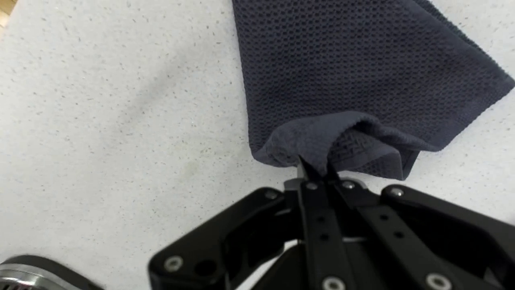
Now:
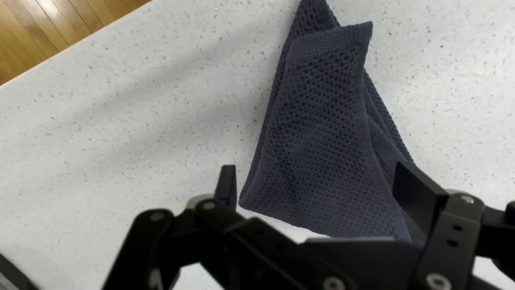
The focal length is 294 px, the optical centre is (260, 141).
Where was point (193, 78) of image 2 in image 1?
out of view
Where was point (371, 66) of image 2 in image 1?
out of view
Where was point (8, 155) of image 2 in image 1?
[16, 151]
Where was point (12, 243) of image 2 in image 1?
[59, 246]
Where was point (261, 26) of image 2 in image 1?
out of view
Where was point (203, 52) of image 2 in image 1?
out of view
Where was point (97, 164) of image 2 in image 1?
[94, 130]
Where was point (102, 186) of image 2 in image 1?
[109, 153]
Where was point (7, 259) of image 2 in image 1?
[62, 265]
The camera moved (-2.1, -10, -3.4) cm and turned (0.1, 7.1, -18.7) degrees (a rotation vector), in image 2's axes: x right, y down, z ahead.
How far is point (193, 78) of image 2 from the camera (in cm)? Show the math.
Match in image 1: out of view, so can't triangulate
Depth ~ 26.7 cm
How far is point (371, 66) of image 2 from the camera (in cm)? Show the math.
Match in image 1: out of view, so can't triangulate
Depth ~ 25.0 cm
